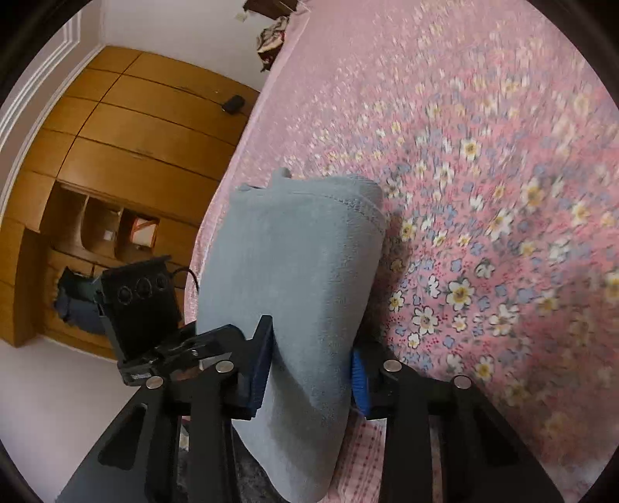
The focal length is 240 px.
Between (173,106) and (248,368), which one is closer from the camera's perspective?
(248,368)

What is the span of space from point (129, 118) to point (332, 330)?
2.253 metres

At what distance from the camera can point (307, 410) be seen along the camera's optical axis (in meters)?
0.094

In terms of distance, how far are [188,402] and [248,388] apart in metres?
0.022

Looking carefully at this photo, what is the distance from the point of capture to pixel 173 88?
148.3cm

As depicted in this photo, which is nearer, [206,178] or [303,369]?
[303,369]

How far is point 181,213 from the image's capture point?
159.0cm

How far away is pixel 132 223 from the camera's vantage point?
1578mm

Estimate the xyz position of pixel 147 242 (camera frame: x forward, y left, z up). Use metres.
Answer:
(1.570, 1.256, 0.137)

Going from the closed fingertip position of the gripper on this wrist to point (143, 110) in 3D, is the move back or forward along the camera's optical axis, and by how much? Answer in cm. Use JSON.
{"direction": "forward", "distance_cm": 123.3}

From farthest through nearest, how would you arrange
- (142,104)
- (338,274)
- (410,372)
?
1. (142,104)
2. (338,274)
3. (410,372)

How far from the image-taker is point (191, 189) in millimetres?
1630

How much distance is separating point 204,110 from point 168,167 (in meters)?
0.640

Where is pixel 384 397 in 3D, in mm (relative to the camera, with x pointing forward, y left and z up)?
(68, -25, -45)

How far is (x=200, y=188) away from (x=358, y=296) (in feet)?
6.156

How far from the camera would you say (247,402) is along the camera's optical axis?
0.211ft

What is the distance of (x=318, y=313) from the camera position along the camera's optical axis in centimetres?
9.9

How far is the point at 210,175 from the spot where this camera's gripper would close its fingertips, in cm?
190.1

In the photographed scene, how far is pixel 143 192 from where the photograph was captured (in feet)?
4.650

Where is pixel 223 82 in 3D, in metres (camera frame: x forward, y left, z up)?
(1.734, 0.817, 1.700)

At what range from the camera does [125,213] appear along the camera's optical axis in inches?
60.36

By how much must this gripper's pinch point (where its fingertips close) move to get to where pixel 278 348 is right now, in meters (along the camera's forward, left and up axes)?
(-0.021, 0.015, -0.005)

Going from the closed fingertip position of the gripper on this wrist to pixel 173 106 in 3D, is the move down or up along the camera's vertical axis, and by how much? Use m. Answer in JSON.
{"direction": "up", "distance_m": 1.355}

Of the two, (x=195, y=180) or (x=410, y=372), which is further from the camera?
(x=195, y=180)

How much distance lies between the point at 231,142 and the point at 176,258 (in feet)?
3.499

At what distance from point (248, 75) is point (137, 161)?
1.290m

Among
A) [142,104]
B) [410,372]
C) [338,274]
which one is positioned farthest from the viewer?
[142,104]
